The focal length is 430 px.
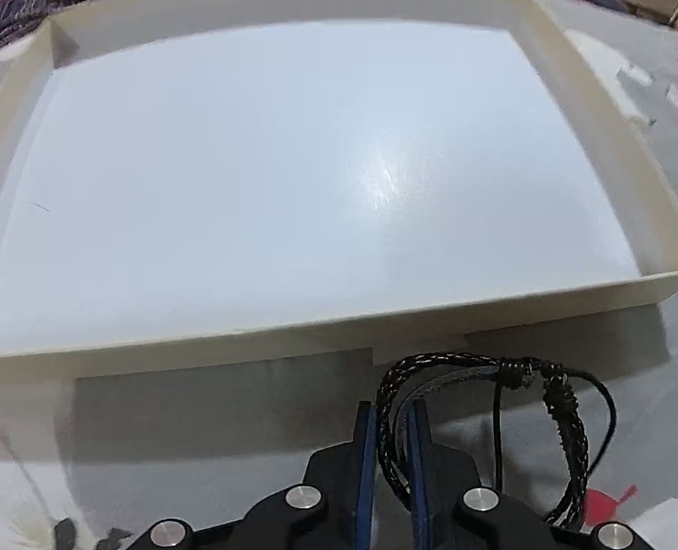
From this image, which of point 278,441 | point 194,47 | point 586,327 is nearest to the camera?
point 278,441

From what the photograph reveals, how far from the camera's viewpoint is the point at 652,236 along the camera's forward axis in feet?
0.539

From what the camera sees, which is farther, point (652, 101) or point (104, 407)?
point (652, 101)

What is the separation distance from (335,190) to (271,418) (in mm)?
95

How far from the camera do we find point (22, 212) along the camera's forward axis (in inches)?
6.83

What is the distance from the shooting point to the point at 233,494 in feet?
0.409

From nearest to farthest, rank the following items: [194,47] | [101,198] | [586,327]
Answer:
1. [586,327]
2. [101,198]
3. [194,47]

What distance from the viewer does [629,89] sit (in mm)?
235

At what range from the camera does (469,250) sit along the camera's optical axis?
0.169 m

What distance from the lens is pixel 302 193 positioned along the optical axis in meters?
0.179

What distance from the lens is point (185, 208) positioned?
0.174 metres

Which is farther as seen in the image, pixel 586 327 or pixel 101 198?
pixel 101 198

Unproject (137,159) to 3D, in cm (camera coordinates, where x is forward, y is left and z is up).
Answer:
(18.7, 9.6, 5.6)

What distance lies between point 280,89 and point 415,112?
0.070 metres

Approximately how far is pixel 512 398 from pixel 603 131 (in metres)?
0.152

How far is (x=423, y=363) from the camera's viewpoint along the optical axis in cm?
13.1

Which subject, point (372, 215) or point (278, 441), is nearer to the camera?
point (278, 441)

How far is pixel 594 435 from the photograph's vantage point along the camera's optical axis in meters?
0.135

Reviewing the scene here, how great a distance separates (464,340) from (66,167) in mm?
204

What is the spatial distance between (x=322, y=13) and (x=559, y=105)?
0.515ft

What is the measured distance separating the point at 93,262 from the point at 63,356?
61 millimetres

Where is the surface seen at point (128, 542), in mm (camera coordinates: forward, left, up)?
(114, 75, -87)

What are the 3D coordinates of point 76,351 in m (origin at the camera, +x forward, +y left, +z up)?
(0.109, 0.077, -0.020)
